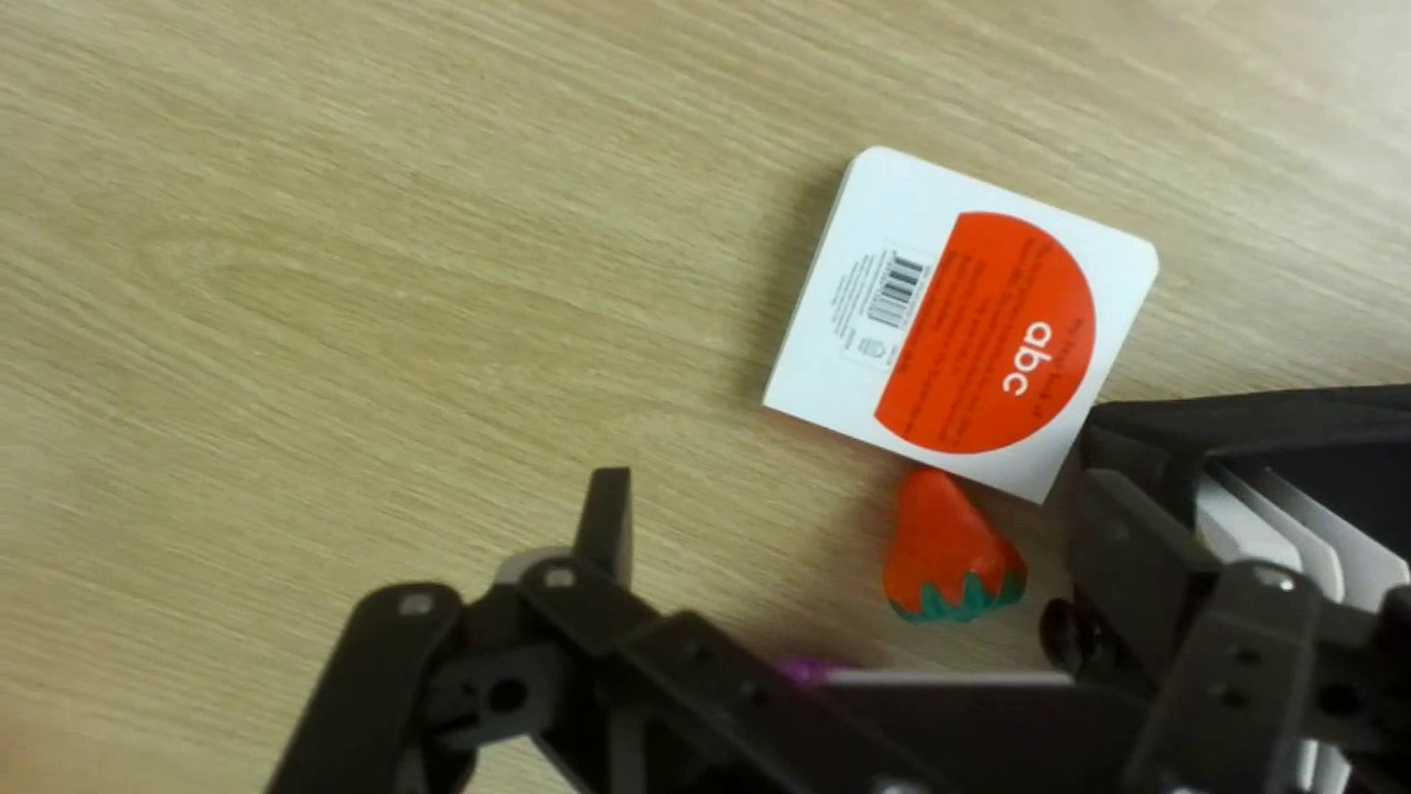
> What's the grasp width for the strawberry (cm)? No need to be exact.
Approximately 4 cm.
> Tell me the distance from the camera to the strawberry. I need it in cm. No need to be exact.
Approximately 25 cm.
